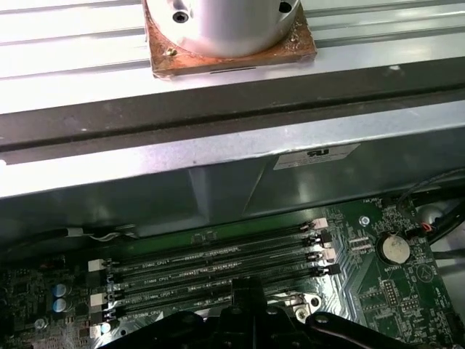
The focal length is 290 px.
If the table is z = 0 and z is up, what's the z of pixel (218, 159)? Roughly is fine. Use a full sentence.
Relative to the table, the height of pixel (218, 159) is 17 centimetres.
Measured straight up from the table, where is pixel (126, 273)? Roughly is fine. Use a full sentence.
Relative to the table, the height of pixel (126, 273) is 2 centimetres.
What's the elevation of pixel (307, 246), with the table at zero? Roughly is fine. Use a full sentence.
Measured up from the table, pixel (307, 246) is at 2 centimetres.
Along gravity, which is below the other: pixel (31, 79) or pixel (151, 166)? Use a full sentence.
The one that's lower is pixel (31, 79).
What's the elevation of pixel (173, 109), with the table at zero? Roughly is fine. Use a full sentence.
Relative to the table, the height of pixel (173, 109) is 17 centimetres.
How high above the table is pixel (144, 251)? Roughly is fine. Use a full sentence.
Pixel (144, 251) is 2 centimetres above the table.
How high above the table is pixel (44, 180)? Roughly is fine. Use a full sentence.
Pixel (44, 180) is 17 centimetres above the table.
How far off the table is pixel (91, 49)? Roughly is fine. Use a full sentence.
Measured up from the table, pixel (91, 49) is at 0 centimetres.
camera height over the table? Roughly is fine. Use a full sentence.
The camera is 22 centimetres above the table.
